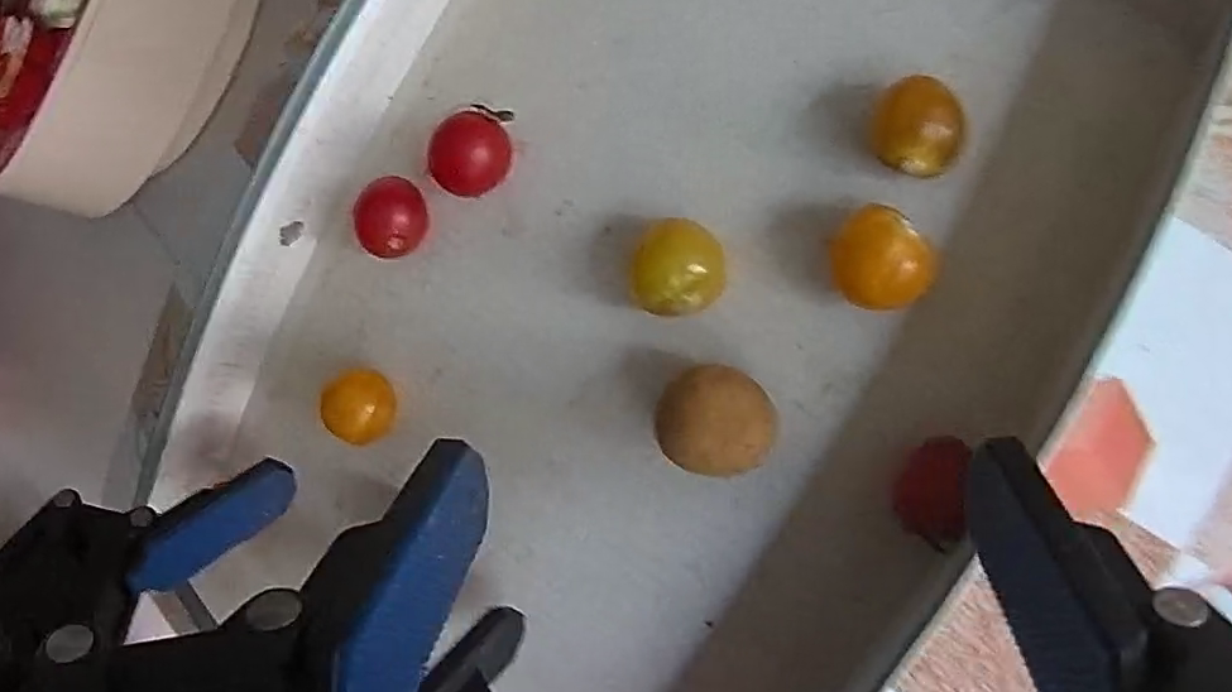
If a sideways scanning beam hits the red tomato at (473, 144) after the yellow tomato at (676, 263), is it travelling toward the right or left?
Answer:
left
If the red tomato at (473, 144) and the yellow tomato at (676, 263) were both pushed leftward across the camera's view, which of the yellow tomato at (676, 263) or the red tomato at (473, 144) would be in the lead?
Answer:
the red tomato
Scanning the photo bottom row first and moving up, which gets encountered earlier, the red tomato at (473, 144) or the yellow tomato at (676, 263)?
Answer:
the yellow tomato
